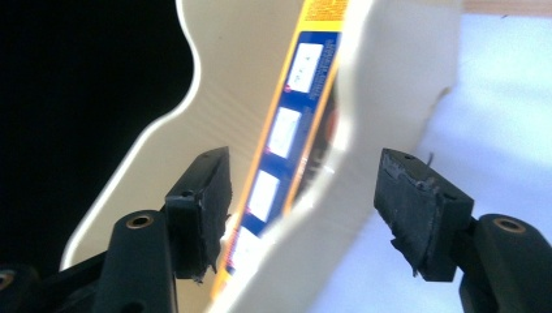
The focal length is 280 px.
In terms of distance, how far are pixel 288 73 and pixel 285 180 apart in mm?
94

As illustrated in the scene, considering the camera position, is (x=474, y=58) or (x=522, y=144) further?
(x=474, y=58)

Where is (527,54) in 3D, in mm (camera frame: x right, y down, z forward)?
(224, -90, 249)

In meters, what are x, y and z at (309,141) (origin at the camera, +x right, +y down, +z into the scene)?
(0.027, -0.012, 0.227)

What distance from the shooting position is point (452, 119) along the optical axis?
264mm

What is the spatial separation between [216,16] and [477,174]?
0.259 metres

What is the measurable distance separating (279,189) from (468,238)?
0.179 m

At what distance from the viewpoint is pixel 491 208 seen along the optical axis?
22.5 centimetres

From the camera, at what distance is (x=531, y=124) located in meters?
0.230

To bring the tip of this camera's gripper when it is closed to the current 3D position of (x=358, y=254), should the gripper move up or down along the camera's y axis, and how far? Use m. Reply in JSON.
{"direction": "down", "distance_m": 0.087}

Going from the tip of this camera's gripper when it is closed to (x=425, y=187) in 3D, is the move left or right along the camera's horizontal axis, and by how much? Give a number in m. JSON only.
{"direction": "right", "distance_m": 0.031}

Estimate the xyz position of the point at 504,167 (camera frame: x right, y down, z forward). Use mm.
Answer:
(187, 9, 230)

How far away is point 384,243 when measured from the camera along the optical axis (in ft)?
0.847

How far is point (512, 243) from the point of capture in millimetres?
59

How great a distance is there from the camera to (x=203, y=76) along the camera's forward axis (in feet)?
0.811

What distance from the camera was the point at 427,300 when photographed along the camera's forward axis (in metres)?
0.226

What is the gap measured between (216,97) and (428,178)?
0.695 ft

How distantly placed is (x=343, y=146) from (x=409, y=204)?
80mm

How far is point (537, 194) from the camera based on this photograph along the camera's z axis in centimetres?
21.3

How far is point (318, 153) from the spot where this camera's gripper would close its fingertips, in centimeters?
11.1

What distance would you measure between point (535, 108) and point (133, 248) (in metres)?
0.306

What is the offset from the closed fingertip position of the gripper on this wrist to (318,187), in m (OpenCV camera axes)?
(0.015, 0.011, 0.049)

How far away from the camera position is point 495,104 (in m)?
0.249
